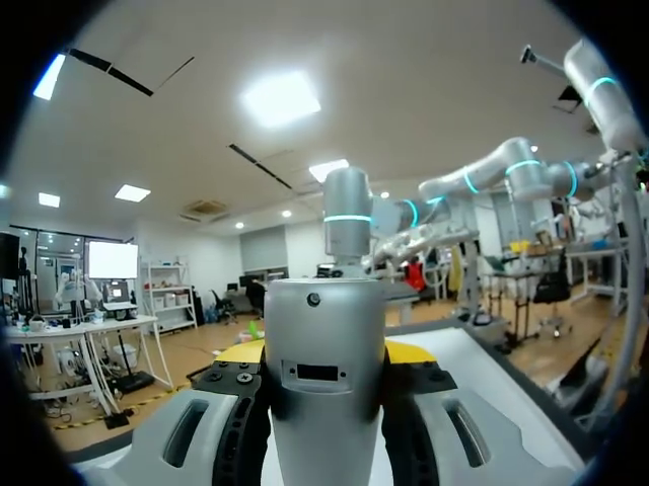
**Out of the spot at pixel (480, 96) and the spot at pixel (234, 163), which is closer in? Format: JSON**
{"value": "spot at pixel (480, 96)"}

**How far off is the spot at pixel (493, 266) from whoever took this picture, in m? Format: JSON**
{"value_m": 1.90}

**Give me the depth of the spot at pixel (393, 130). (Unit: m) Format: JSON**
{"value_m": 2.35}

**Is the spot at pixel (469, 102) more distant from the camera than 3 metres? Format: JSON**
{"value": false}

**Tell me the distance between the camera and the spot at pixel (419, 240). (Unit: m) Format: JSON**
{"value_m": 1.54}

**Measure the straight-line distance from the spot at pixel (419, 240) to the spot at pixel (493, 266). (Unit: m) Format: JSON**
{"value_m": 1.23}

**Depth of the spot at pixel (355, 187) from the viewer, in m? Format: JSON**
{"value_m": 0.42}

